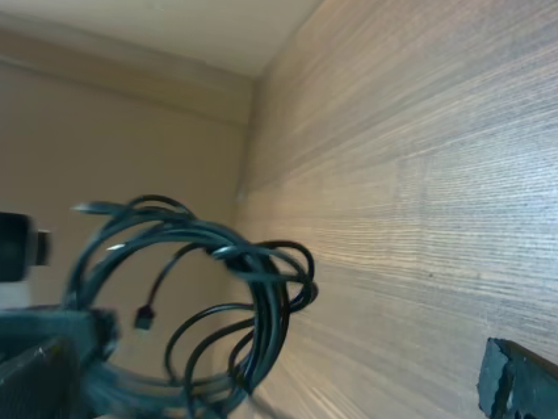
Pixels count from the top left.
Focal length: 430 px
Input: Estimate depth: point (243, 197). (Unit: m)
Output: ~0.903 metres
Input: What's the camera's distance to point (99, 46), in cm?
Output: ~87.2 centimetres
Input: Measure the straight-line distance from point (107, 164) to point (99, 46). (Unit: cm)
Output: ~24.4 centimetres
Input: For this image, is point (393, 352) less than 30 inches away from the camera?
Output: Yes
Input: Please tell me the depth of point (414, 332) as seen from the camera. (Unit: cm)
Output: ~31.9 centimetres
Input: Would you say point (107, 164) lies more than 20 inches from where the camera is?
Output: Yes
